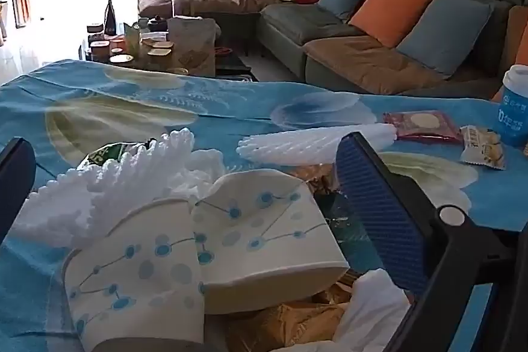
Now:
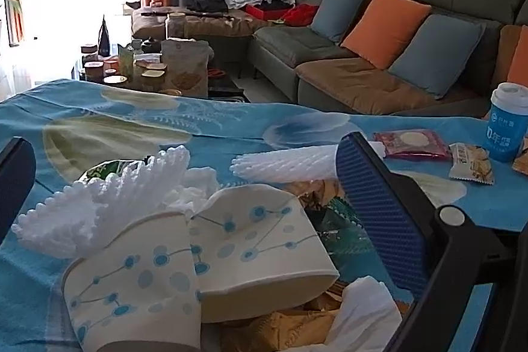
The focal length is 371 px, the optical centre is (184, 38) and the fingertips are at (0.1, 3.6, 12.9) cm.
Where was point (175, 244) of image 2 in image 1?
[177, 234]
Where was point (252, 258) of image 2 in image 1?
[258, 247]
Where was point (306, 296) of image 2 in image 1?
[314, 288]
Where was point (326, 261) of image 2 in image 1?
[334, 251]
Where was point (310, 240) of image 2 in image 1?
[319, 229]
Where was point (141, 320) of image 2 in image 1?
[140, 315]
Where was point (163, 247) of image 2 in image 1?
[165, 236]
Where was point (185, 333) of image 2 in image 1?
[186, 328]
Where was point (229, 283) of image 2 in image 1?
[234, 275]
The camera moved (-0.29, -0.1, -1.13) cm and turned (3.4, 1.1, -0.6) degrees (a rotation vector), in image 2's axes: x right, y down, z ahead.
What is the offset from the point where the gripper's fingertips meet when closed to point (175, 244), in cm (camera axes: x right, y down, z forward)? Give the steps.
Same point in image 1: (177, 234)
Lens distortion: too large to triangulate
Depth ≈ 16.1 cm
Right of the camera ≈ -0.4 cm
Down from the camera ≈ 10.1 cm
From the fingertips = (right, down, depth) − fingertips = (-0.4, 10.1, 16.1) − (0.1, 3.6, 12.9) = (-0.5, 6.5, 3.2) cm
Would closing now pinch that exact spot? no
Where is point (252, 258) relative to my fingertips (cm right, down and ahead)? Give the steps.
Same point in image 1: (258, 247)
Lens distortion: too large to triangulate
Depth ≈ 15.8 cm
Right of the camera ≈ 3.4 cm
Down from the camera ≈ 10.9 cm
From the fingertips = (right, down, depth) − fingertips = (3.4, 10.9, 15.8) − (0.1, 3.6, 12.9) = (3.3, 7.3, 2.9) cm
Would closing now pinch that exact spot? no
